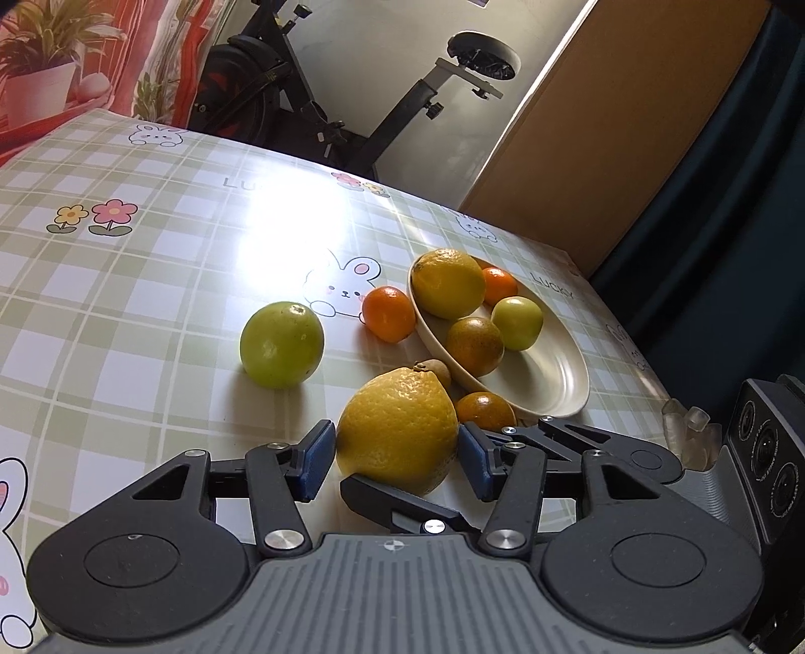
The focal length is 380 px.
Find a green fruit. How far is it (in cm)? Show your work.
Location: (282, 345)
Edges: (281, 301), (281, 389)
Apparent size = 389 - 301 = 88 px
Real size ≈ 4.4 cm
Depth = focal length * real size / apparent size = 380 * 4.4 / 88 = 19.0 cm
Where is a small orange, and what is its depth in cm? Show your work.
Location: (389, 315)
Edges: (374, 289), (402, 340)
Apparent size = sqrt((402 - 374)^2 + (340 - 289)^2) = 58 px
Real size ≈ 4.0 cm
Depth = focal length * real size / apparent size = 380 * 4.0 / 58 = 26.2 cm
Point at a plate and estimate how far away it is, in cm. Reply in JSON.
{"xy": [544, 373], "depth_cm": 32.5}
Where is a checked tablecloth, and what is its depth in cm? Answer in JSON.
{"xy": [151, 302], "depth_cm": 19.4}
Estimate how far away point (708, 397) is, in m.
0.439
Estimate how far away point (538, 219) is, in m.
0.677
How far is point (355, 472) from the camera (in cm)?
13.6
